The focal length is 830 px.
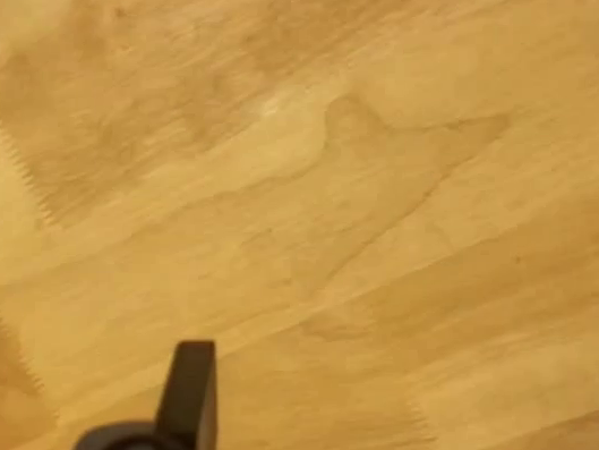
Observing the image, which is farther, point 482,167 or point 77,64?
point 77,64

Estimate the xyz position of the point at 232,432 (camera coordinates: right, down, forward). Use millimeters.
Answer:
(-29, 89, 353)

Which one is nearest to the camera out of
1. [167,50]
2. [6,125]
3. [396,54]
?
[396,54]

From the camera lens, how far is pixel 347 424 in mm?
337

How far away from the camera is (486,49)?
290mm

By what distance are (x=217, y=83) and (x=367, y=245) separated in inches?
3.29

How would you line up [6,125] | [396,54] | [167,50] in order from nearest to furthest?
1. [396,54]
2. [167,50]
3. [6,125]

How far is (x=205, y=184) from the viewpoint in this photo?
0.33 meters

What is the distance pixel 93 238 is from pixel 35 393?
0.09 meters

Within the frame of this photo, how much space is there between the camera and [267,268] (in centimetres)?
33.0

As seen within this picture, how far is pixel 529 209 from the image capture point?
0.30m

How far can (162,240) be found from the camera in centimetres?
34.0

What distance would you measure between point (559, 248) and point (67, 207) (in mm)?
197

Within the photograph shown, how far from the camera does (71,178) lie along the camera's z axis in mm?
344

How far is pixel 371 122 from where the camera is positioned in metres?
0.31

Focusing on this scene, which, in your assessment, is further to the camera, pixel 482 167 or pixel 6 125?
pixel 6 125

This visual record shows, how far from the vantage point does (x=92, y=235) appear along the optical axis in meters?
0.35

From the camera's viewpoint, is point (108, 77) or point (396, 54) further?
point (108, 77)

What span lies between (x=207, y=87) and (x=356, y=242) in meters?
0.08

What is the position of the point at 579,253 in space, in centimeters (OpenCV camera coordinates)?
(9.9, 1.0, 29.8)

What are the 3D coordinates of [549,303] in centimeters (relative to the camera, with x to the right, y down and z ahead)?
(9.1, 2.9, 30.4)

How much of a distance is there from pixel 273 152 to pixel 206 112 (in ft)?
0.10

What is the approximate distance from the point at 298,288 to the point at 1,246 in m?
0.14
